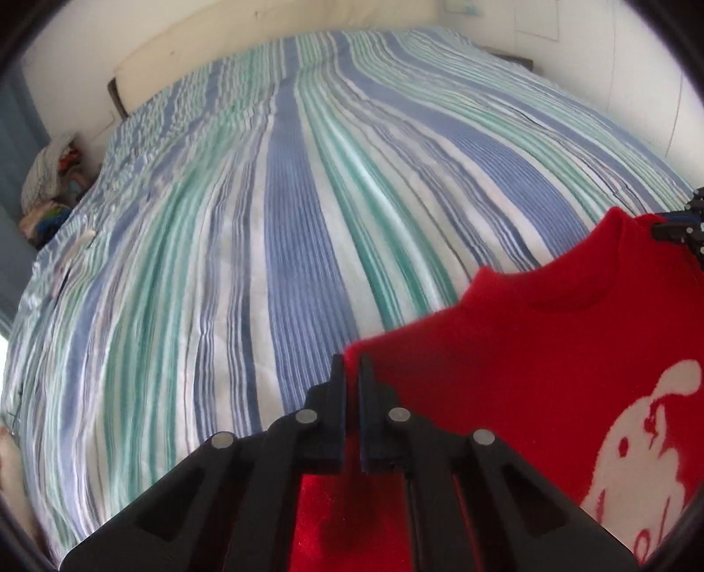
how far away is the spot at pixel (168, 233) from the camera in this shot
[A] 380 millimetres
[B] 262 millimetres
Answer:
B
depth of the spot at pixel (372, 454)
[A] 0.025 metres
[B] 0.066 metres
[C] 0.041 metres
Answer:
B
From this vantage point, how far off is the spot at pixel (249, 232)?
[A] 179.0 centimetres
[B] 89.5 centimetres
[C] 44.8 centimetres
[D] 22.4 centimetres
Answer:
D
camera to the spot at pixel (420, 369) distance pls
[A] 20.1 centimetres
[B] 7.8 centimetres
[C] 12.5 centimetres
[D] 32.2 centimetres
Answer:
C
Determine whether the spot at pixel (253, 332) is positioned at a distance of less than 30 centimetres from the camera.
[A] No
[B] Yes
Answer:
B
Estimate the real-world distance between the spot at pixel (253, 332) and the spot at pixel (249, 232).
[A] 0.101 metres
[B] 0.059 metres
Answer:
A
